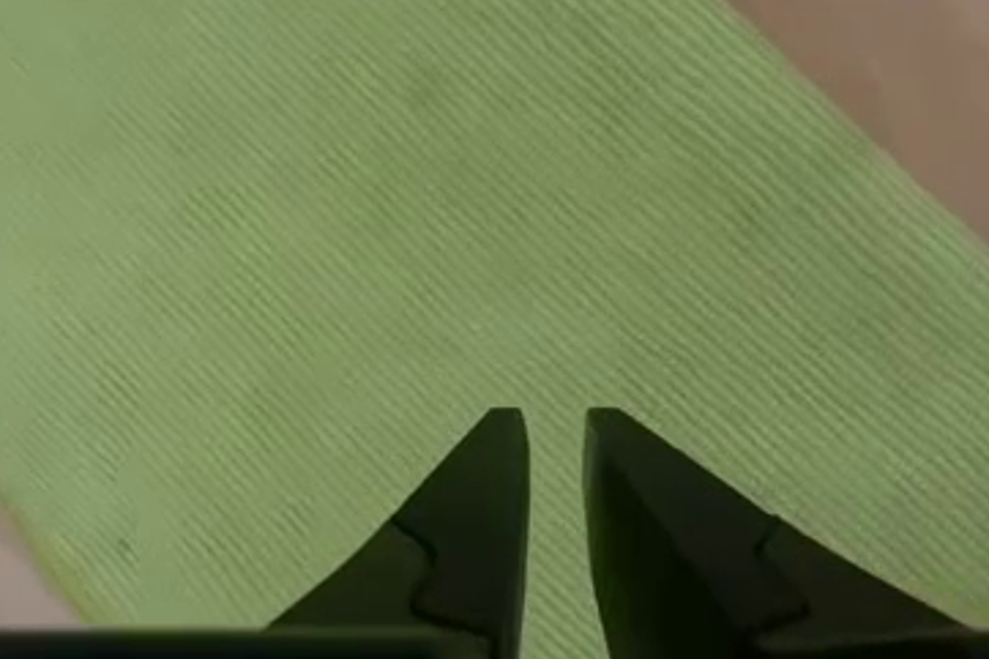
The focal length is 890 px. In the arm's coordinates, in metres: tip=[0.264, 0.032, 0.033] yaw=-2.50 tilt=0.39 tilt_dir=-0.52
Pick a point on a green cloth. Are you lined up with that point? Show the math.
Green cloth: at (225, 108)
Where the gripper would land: (587, 398)
Gap right in the image ≈ -0.069 m
Gap up in the image ≈ 0.054 m
Image right, in the arm's axes = (cos(yaw), sin(yaw)) = (cos(-2.50), sin(-2.50)) = (-0.801, -0.598)
Image up, in the arm's axes = (-sin(yaw), cos(yaw)) = (0.598, -0.801)
Move = gap right × image right + gap up × image up = -0.069 × (-0.801, -0.598) + 0.054 × (0.598, -0.801) = (0.088, -0.002) m
Goal = tip + move = (0.264, 0.032) + (0.088, -0.002) = (0.352, 0.030) m
Distance to move = √(0.088² + (-0.002)²) = 0.088 m
Lined up (within 0.02 m)? 0.088 ≥ 0.02, so no
